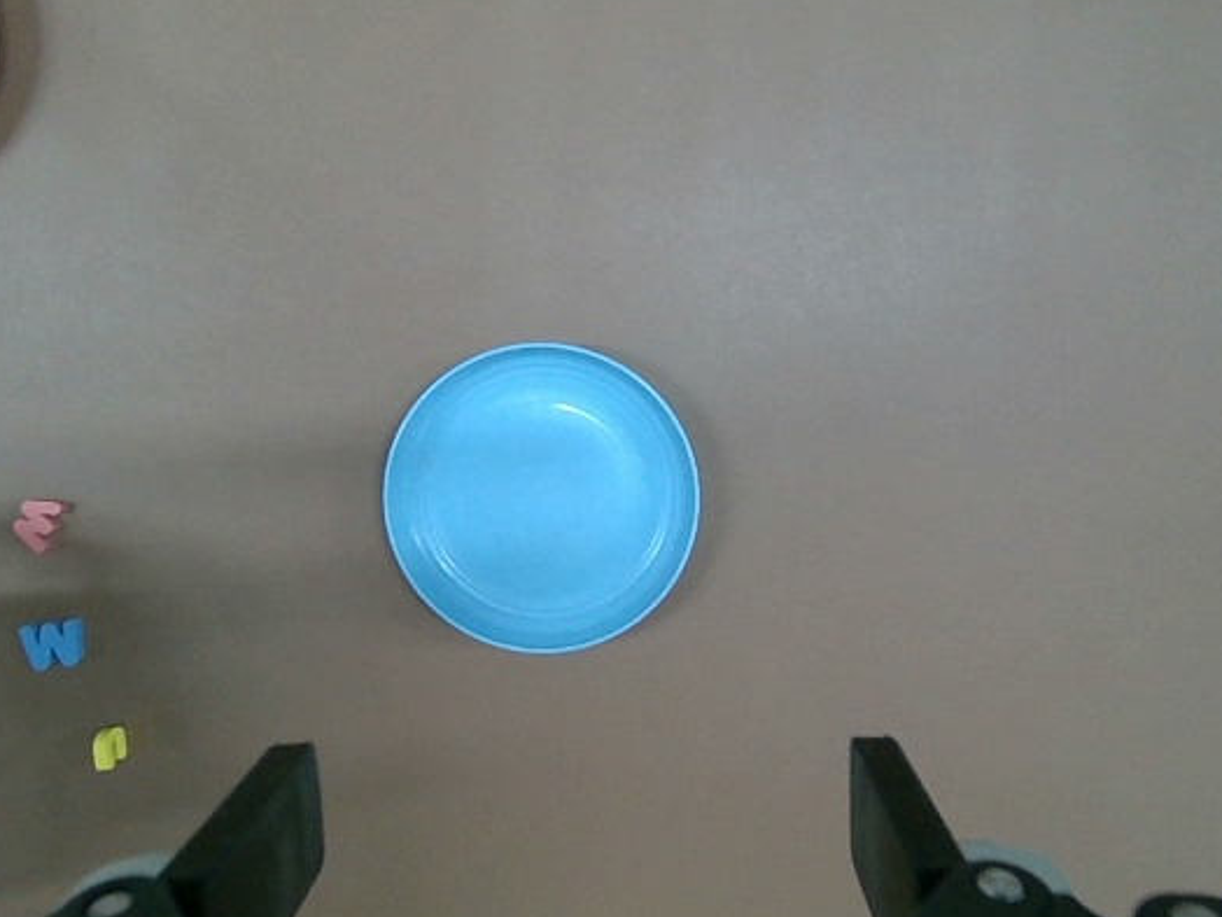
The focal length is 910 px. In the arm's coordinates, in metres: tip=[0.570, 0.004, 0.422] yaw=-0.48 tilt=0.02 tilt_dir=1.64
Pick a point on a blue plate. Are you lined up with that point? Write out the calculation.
Blue plate: pixel (539, 491)
Where the gripper would land: (631, 454)
Offset right in the image ≈ -0.060 m
Offset up in the image ≈ -0.022 m
Image right, in the arm's axes = (cos(yaw), sin(yaw)) = (cos(-0.48), sin(-0.48)) = (0.887, -0.462)
Image up, in the arm's axes = (-sin(yaw), cos(yaw)) = (0.462, 0.887)
Move = offset right × image right + offset up × image up = -0.060 × (0.887, -0.462) + (-0.022) × (0.462, 0.887) = (-0.063, 0.008) m
New position = tip + move = (0.570, 0.004) + (-0.063, 0.008) = (0.507, 0.012) m
Distance to move = √((-0.063)² + 0.008²) = 0.064 m
Lined up (within 0.02 m)? 0.064 ≥ 0.02, so no
